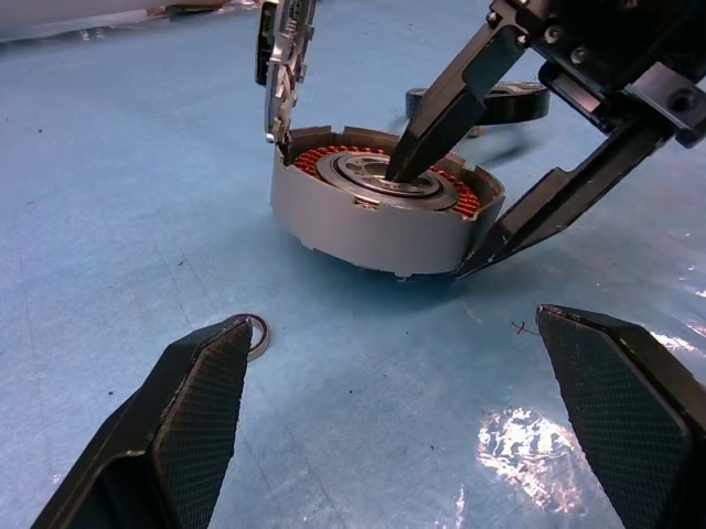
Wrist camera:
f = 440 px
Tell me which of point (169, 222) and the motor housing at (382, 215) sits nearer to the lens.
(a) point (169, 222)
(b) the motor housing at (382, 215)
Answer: b
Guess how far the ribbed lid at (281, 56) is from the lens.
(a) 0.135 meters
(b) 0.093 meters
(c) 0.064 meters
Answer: a
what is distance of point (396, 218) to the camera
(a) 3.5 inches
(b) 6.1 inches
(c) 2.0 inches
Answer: b
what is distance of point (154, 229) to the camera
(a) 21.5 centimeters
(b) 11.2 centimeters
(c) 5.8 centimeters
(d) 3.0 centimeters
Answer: a
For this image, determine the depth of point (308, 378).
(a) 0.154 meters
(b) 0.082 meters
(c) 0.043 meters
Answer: a
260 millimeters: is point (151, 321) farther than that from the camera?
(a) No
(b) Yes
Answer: a
